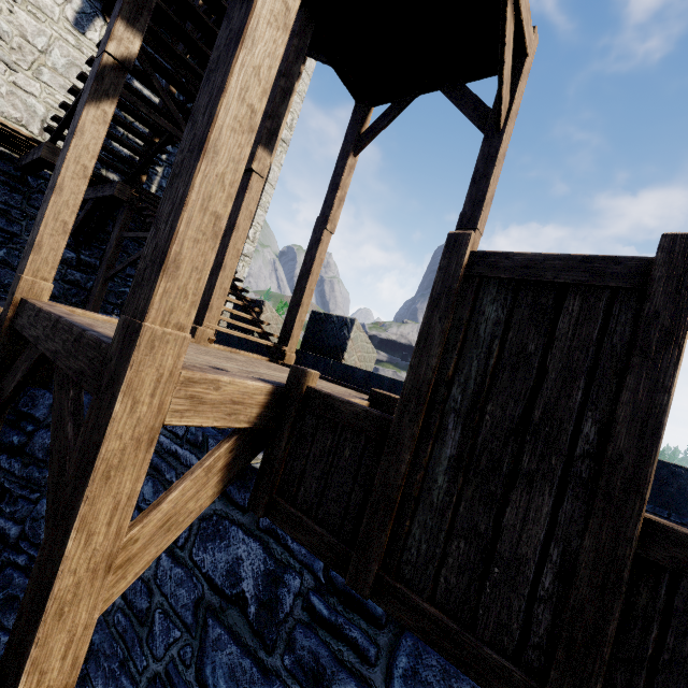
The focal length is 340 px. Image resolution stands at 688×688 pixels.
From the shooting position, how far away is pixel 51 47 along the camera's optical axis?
838 cm

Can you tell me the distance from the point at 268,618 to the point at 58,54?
41.7ft

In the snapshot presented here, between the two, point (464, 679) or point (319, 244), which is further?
point (319, 244)

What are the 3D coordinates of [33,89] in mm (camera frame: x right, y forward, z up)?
(-7473, 8289, 6126)

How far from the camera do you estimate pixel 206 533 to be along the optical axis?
2.91m

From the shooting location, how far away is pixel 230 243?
5.28 metres

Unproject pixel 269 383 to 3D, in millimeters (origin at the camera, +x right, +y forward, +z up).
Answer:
(-553, 2547, -291)

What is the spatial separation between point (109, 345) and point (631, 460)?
271cm

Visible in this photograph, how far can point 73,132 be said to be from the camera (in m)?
3.67

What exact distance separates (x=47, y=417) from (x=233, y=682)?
12.4ft

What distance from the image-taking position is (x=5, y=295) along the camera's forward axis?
27.5 ft

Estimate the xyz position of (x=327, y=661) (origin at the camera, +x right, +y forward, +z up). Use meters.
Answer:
(-0.10, 2.08, -1.92)

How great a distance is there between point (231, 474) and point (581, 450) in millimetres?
2135

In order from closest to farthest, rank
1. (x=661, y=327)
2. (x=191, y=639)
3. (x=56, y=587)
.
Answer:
(x=661, y=327) → (x=56, y=587) → (x=191, y=639)

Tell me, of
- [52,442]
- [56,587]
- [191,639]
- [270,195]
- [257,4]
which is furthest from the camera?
[270,195]

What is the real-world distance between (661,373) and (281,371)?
4035 mm

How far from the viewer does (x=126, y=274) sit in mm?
10453

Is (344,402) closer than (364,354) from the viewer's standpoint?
Yes

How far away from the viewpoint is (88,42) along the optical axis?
8.88 metres

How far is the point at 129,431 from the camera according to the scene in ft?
5.85

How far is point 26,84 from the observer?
818 centimetres

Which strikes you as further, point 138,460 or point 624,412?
point 138,460

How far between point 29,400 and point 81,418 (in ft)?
10.3
